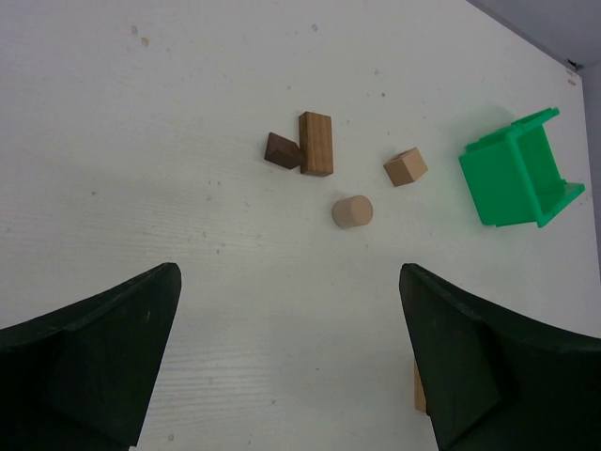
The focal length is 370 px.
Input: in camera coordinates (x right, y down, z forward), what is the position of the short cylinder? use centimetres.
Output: 4.5, -1.6, 34.8
